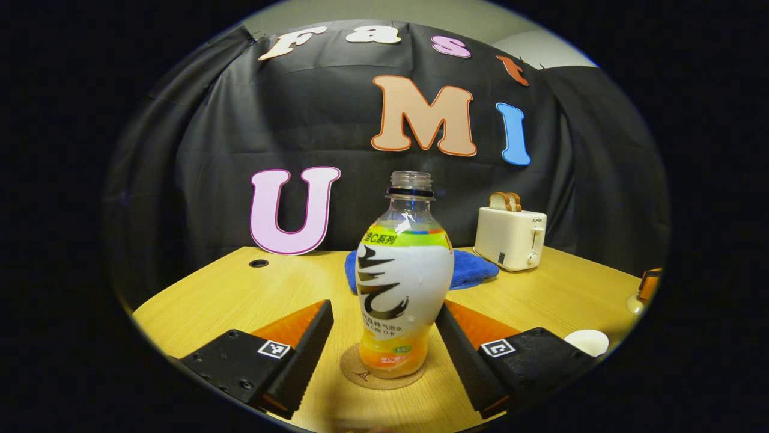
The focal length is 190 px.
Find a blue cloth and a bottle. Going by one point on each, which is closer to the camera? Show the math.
Blue cloth: at (473, 269), depth ≈ 33.2 cm
Bottle: at (404, 262), depth ≈ 9.4 cm
Depths: 9.4 < 33.2
Closer: bottle
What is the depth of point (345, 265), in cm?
41.4
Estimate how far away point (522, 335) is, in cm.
6.3
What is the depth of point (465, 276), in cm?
32.4
